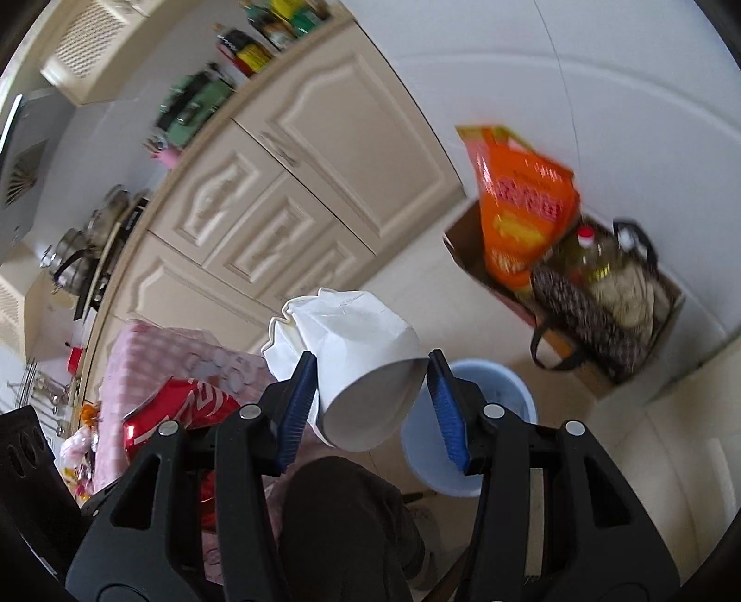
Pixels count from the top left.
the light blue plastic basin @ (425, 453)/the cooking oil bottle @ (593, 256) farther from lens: light blue plastic basin
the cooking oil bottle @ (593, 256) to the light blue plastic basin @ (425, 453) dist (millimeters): 490
